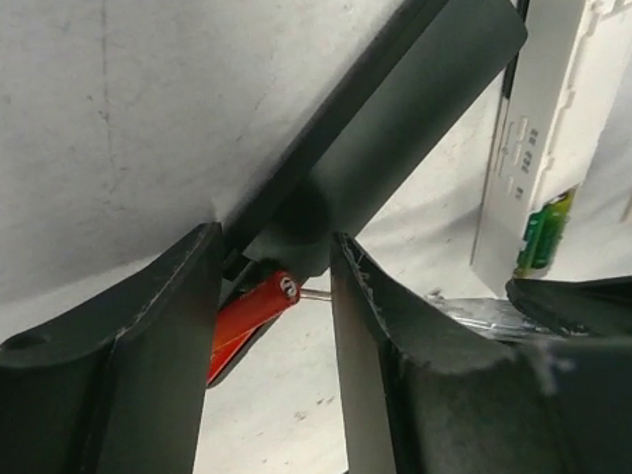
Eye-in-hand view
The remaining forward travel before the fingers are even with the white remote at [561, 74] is 4.0 cm.
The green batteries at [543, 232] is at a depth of 21.2 cm.
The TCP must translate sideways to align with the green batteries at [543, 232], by 10.2 cm right.
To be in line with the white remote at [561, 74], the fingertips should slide 8.0 cm right.
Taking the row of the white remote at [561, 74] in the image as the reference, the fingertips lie below it.
